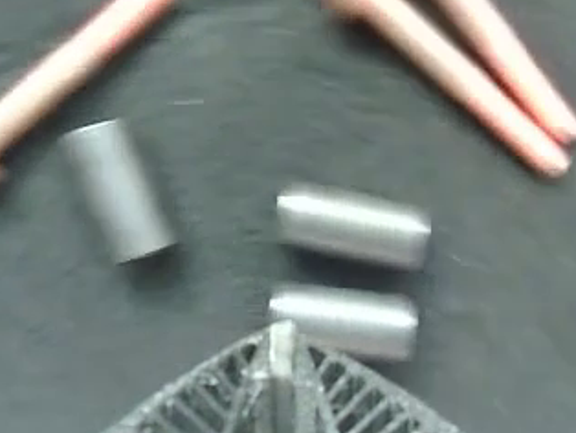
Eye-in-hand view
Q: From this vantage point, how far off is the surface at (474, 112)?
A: 209mm
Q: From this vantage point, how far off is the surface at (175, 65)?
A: 209mm
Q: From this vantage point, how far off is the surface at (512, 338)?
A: 211mm
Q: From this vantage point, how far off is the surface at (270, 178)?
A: 210mm
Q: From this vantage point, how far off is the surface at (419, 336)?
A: 211mm
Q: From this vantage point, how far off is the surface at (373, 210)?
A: 208mm
